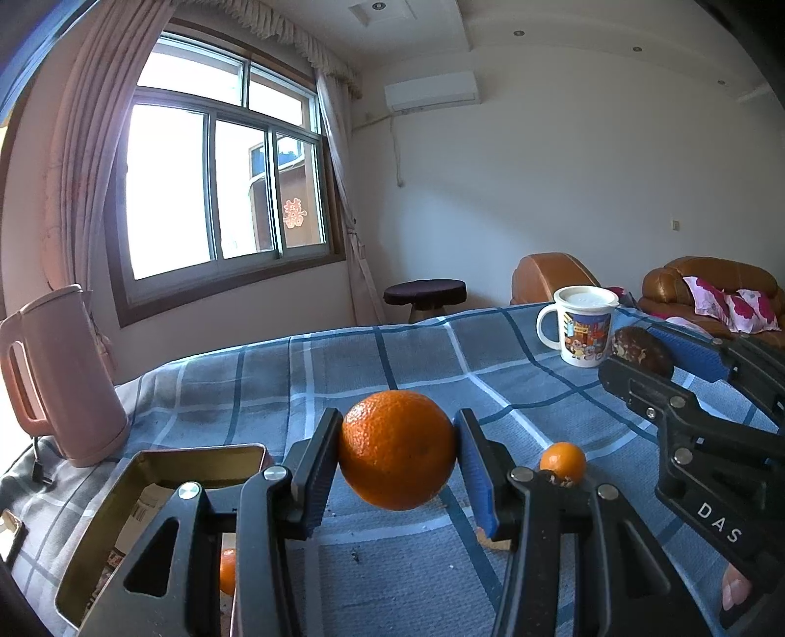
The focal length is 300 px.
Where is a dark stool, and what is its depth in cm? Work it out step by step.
Pixel: (429, 295)
Endpoints: (396, 305), (466, 290)
Apparent size = sqrt((466 - 396)^2 + (305 - 290)^2) = 72 px
Actual size: about 51.3 cm
Depth = focal length * actual size / apparent size = 300 * 51.3 / 72 = 213.8 cm
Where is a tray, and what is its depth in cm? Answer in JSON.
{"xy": [216, 467], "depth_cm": 21.1}
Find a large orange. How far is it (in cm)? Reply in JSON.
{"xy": [396, 448], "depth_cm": 9.4}
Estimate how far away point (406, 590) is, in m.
0.130
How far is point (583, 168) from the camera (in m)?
1.822
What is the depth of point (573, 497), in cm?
6.7
